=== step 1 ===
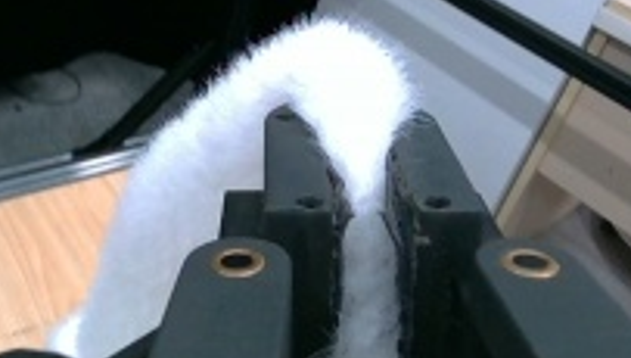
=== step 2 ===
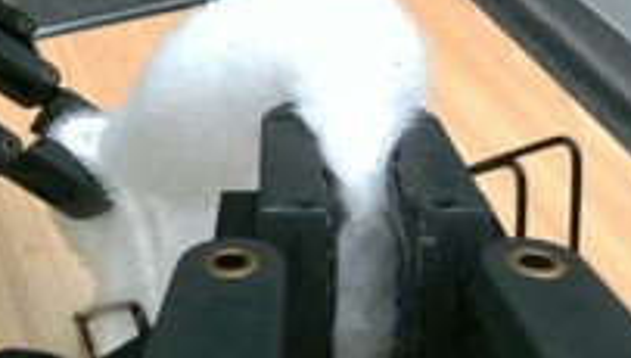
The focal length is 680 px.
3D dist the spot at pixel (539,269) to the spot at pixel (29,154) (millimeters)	194
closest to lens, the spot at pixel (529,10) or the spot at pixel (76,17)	spot at pixel (76,17)
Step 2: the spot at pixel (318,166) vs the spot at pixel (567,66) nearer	spot at pixel (318,166)
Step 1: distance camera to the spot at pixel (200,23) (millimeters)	1900
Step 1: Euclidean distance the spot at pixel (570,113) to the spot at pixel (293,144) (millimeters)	1455
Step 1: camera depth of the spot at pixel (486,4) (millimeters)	1148
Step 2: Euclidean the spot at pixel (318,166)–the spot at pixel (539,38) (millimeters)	1621
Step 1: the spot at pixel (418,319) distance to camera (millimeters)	83
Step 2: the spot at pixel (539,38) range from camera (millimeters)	1589
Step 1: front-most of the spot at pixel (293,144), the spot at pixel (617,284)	spot at pixel (293,144)
